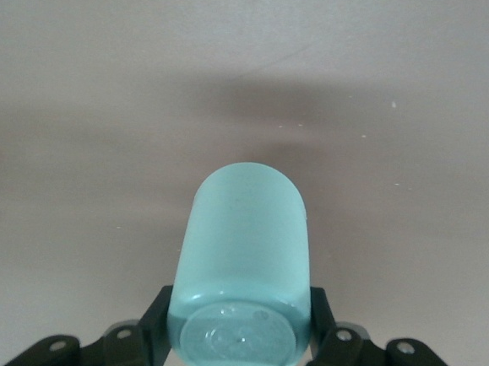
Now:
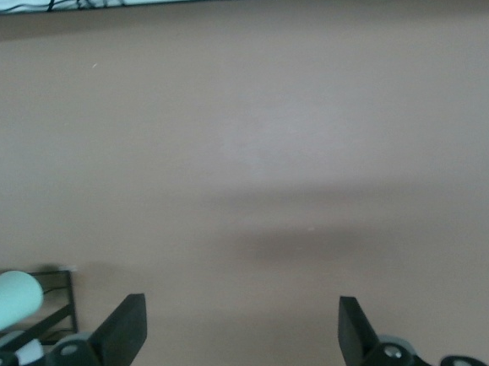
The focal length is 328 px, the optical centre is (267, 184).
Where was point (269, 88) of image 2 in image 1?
out of view
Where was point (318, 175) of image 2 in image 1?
[440, 0]
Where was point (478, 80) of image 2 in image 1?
out of view
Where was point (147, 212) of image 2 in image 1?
[88, 25]
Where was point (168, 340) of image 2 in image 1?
[125, 249]
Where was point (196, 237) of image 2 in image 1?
[182, 89]
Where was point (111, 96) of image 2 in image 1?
out of view
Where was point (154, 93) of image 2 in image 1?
out of view
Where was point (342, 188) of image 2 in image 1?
[475, 36]
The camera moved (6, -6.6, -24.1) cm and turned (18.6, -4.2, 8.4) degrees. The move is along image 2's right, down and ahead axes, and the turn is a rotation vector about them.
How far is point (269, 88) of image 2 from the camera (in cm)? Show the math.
Same point in image 1: out of view, so can't triangulate
Depth ≈ 52.6 cm
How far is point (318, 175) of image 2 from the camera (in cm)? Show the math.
Same point in image 1: (440, 0)
Lens distortion: small
Corrected for the turn = (440, 0) rotated by (-18.6, 4.2, -8.4) degrees = (428, 96)
Shift in x = 428 − 318 = 110 px
Pixels from centre = 428 − 267 = 161 px
Depth = (focal length × move right − pixels from centre × move ahead) / shift = (328 × 6 − 161 × (-24.1)) / 110 = (1968 − (-3880.1)) / 110 = 5848.1 / 110 = 53.2 cm
